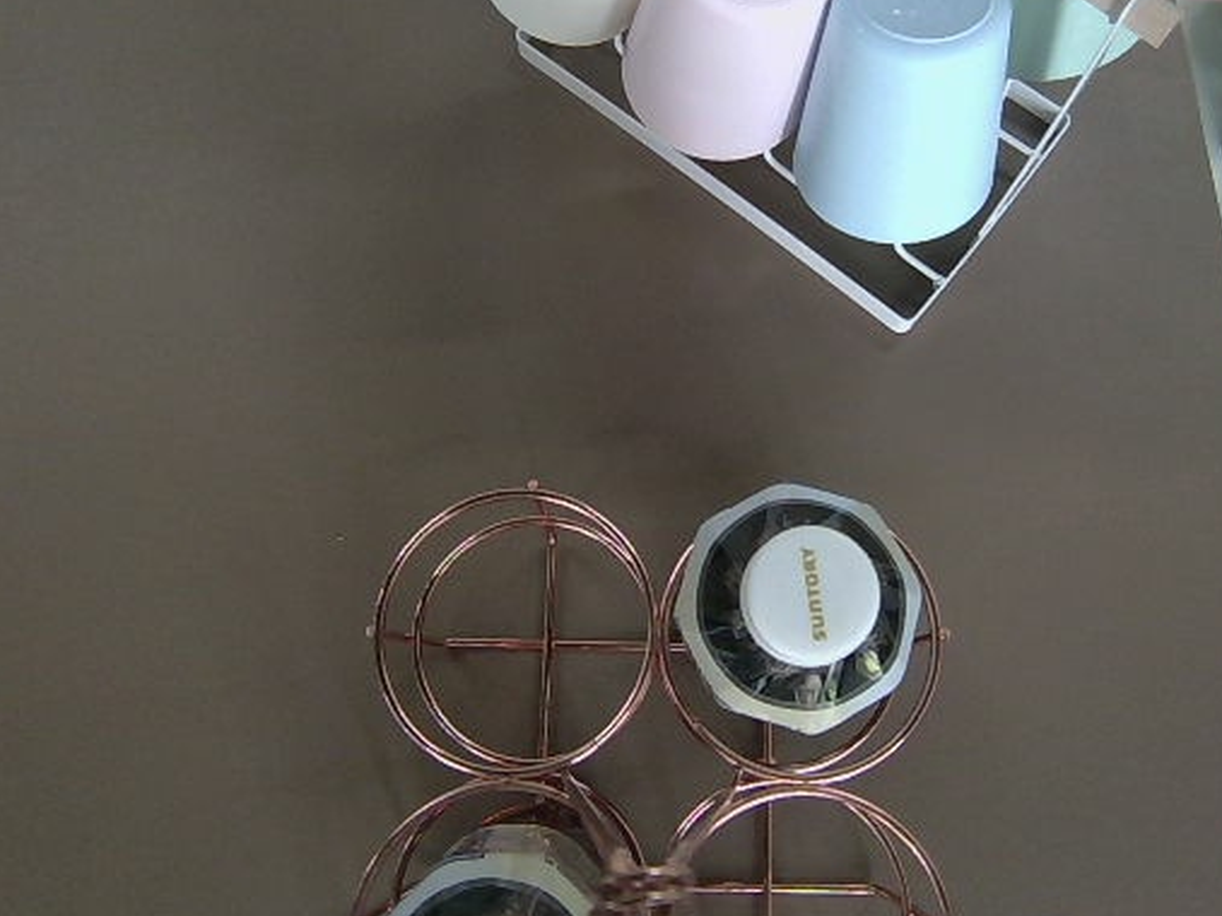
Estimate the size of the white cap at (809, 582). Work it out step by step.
Physical size ~ 4.2 cm
Edges: (809, 526), (809, 666)
Size in the image = 666 - 526 = 140 px
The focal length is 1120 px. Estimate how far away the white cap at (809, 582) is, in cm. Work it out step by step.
Depth = focal length * physical size / size in the image = 1120 * 4.2 / 140 = 33.6 cm
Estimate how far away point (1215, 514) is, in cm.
47.6
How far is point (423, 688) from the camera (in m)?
0.447
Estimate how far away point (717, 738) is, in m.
0.443
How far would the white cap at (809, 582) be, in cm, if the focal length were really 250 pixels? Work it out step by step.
Depth = focal length * physical size / size in the image = 250 * 4.2 / 140 = 7.5 cm
